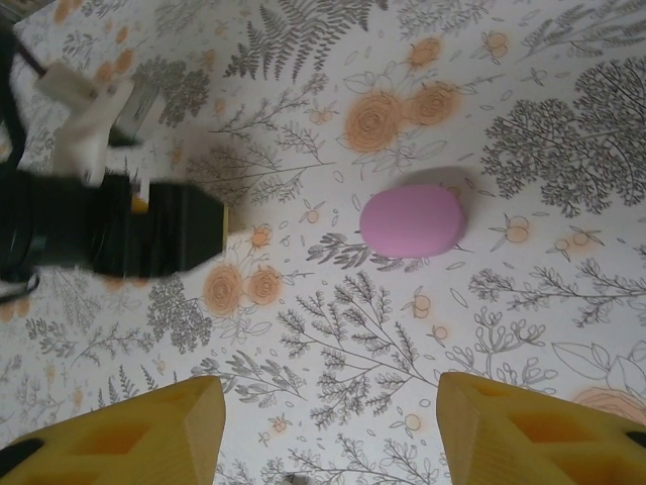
the depth at the pink oval plastic charging case, in mm? 222 mm, roughly.
The pink oval plastic charging case, length end to end, in mm? My estimate is 61 mm.
Judging by the image, how wide do you think the pink oval plastic charging case is, in mm? My estimate is 42 mm.
